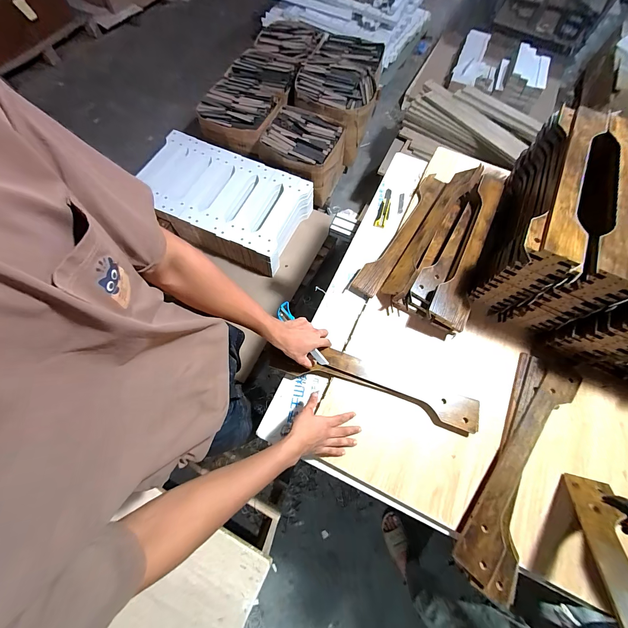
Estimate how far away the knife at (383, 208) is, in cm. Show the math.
Edges: (391, 190), (378, 227)
Actual size parallel to the image plane ≈ 14.0 cm
Size in the image = √((391 − 378)² + (227 − 190)²) = 39 px
Focal length ≈ 270 px
Depth = focal length × actual size ÷ size in the image = 270 × 14.0 ÷ 39 = 96.9 cm
